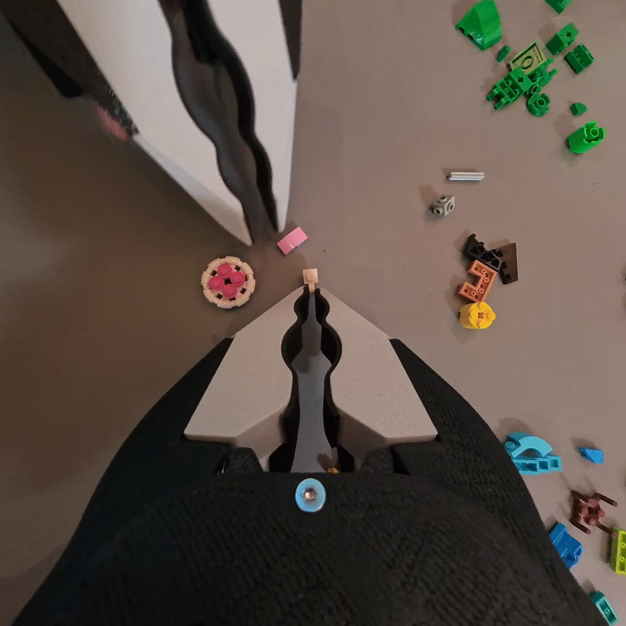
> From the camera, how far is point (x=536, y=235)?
About 176 mm.
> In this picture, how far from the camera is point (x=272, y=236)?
About 156 mm.
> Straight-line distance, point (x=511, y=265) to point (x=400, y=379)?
About 142 mm.
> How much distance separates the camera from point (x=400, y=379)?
About 80 mm.
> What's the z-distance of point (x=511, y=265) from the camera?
About 167 mm.
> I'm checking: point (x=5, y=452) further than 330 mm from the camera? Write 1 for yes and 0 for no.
0
